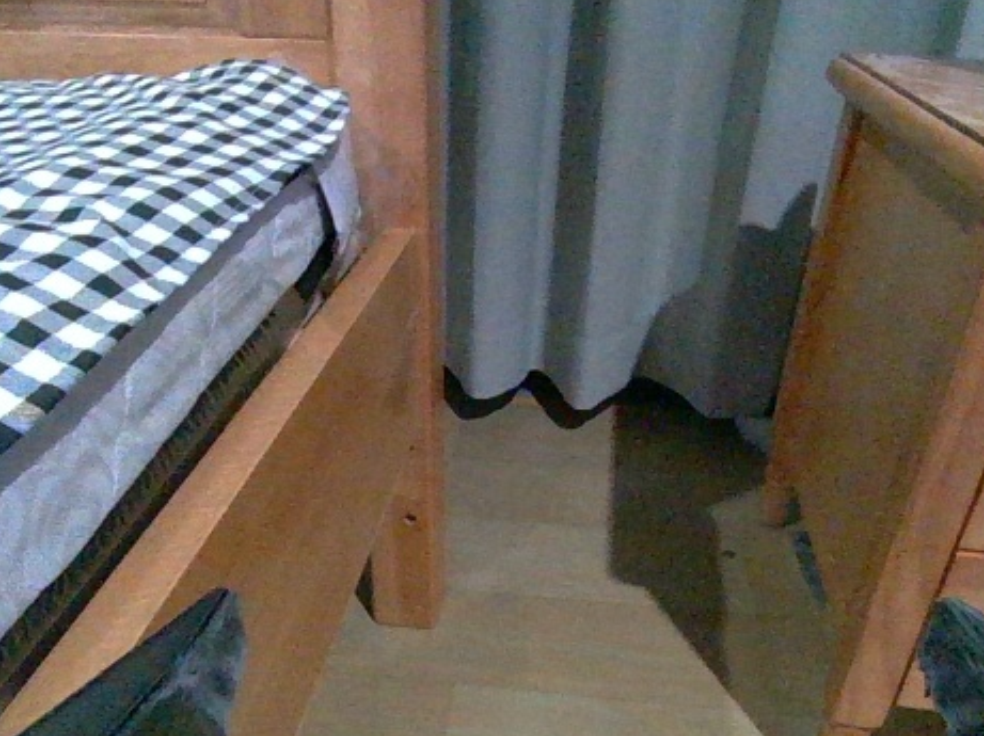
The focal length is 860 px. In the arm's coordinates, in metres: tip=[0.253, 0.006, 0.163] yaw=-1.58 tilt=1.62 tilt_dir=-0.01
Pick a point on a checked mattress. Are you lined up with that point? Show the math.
Checked mattress: at (11, 246)
Where the gripper would land if lowered straight down: below the picture
Error right in the picture ≈ -0.171 m
Error up in the picture ≈ 0.198 m
Picture right, in the arm's axes = (cos(yaw), sin(yaw)) = (cos(-1.58), sin(-1.58)) = (-0.009, -1.000)
Picture up, in the arm's axes = (-sin(yaw), cos(yaw)) = (1.000, -0.009)
Move = error right × picture right + error up × picture up = -0.171 × (-0.009, -1.000) + 0.198 × (1.000, -0.009) = (0.200, 0.169) m
New position = tip + move = (0.253, 0.006) + (0.200, 0.169) = (0.453, 0.175) m
Distance to move = √(0.200² + 0.169²) = 0.262 m
Lined up (within 0.02 m)? 0.262 ≥ 0.02, so no
